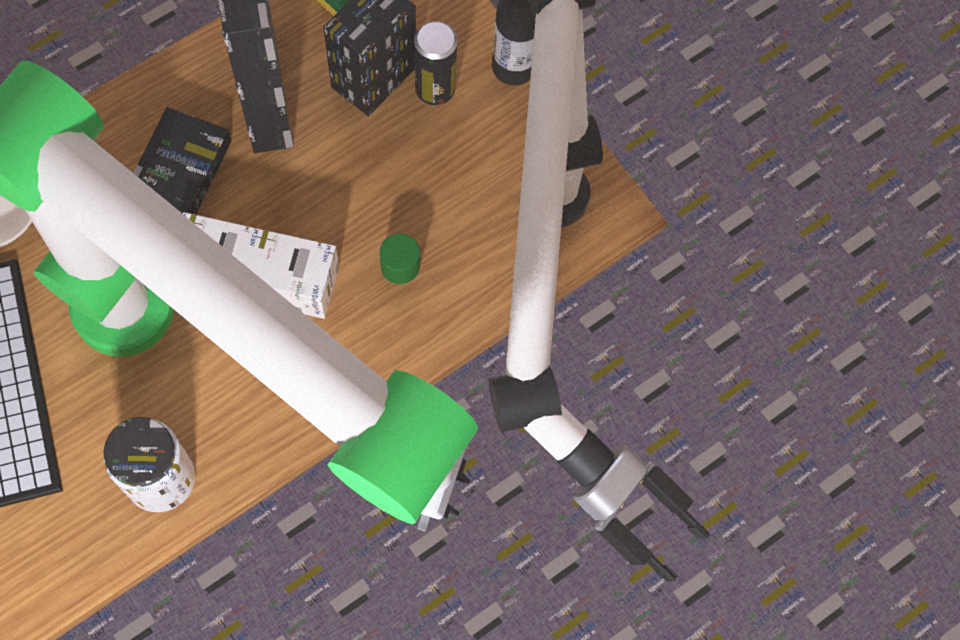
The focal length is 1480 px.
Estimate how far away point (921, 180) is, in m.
2.901
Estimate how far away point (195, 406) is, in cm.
180.2
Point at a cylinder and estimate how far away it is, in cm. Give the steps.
Pixel: (400, 258)
Edge pixels: (399, 233), (399, 283)
Size in the image = 283 - 233 = 50 px
Actual size ≈ 6.2 cm
Distance = focal length · actual size / size in the image = 1480 · 6.2 / 50 = 183.5 cm
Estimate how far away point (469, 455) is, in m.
2.694
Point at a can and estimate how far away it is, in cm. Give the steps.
Pixel: (435, 63)
Edge pixels: (415, 63), (455, 63)
Size in the image = 455 - 415 = 40 px
Actual size ≈ 5.0 cm
Distance = focal length · actual size / size in the image = 1480 · 5.0 / 40 = 185.0 cm
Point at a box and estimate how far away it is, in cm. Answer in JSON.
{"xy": [370, 50], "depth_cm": 178.6}
